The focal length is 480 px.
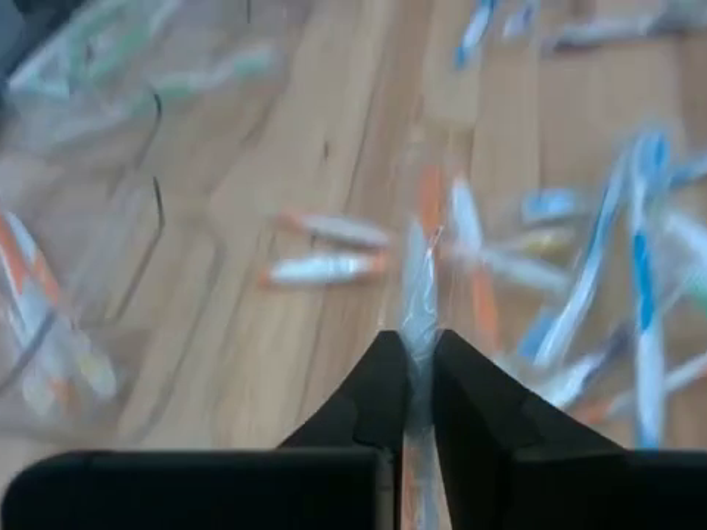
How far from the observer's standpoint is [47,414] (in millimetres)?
272

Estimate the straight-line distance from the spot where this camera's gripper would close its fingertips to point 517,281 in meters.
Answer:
0.160

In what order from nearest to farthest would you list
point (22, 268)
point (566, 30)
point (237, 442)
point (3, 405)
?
point (237, 442)
point (3, 405)
point (22, 268)
point (566, 30)

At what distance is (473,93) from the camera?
350mm

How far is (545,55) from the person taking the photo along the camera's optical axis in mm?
359

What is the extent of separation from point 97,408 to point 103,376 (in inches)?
0.73

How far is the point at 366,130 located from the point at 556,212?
0.148 m

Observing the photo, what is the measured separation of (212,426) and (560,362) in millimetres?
180

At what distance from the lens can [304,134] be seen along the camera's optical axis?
356mm

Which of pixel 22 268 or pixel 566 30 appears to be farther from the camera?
pixel 566 30

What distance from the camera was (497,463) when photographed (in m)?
0.060

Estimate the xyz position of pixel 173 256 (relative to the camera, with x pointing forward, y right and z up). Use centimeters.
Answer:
(31.6, -11.7, 0.5)

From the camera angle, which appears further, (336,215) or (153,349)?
(336,215)

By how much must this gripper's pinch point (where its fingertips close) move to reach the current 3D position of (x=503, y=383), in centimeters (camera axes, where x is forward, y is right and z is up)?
(-3.2, 0.9, 0.1)

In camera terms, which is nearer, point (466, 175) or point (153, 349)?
point (153, 349)

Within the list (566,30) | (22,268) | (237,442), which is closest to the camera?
(237,442)

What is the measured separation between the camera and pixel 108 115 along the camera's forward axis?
15.60 inches

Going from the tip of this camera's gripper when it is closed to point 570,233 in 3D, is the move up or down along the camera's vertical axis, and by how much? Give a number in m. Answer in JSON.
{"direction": "up", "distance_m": 0.038}

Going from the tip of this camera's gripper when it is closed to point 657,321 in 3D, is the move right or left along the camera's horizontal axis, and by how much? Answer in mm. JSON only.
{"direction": "right", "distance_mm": 138}

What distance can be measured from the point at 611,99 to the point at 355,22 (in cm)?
22.3

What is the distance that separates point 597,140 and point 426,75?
13.7 centimetres

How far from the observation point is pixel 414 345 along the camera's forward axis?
0.325ft

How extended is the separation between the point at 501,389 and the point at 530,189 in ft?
0.819

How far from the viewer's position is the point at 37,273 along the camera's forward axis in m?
0.317

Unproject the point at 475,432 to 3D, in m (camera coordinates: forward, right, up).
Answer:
(0.068, 0.018, -0.024)

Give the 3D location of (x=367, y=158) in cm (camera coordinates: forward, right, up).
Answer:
(33.3, 1.0, 7.4)

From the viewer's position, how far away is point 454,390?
0.077m
